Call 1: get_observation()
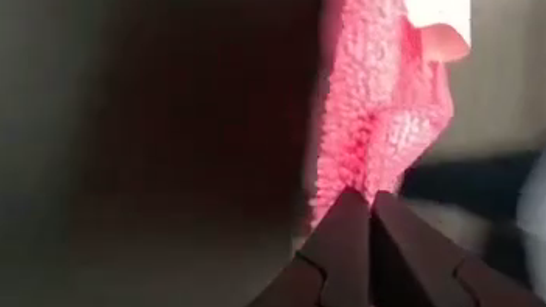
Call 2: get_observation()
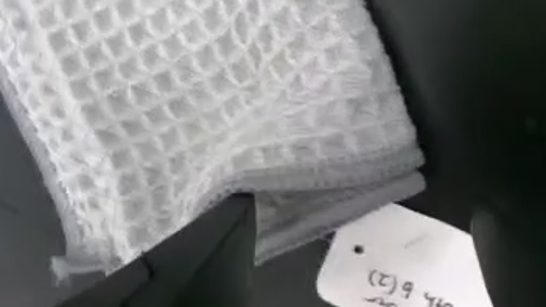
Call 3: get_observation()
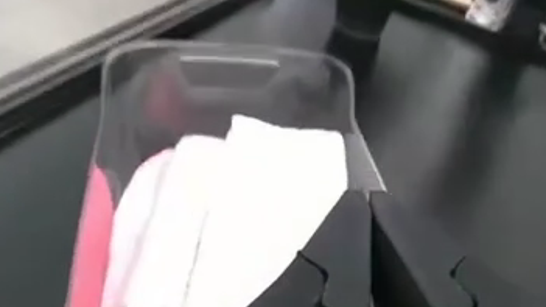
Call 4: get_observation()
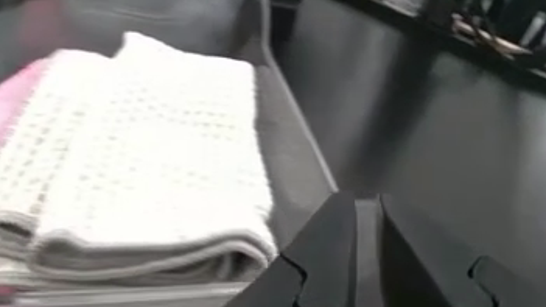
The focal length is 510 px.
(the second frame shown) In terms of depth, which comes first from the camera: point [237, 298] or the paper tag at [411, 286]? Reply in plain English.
For point [237, 298] versus the paper tag at [411, 286], closer to the camera is point [237, 298].
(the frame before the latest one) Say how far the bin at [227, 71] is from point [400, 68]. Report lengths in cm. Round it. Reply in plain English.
The 3D distance between the bin at [227, 71] and point [400, 68] comes to 29 cm.
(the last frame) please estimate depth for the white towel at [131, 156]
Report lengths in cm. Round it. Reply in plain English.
The range from the camera to the white towel at [131, 156] is 23 cm.
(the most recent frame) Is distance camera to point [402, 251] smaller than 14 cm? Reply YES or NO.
YES
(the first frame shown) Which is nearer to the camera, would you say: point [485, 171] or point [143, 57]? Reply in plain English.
In the depth comparison of point [485, 171] and point [143, 57], the closer one is point [143, 57].
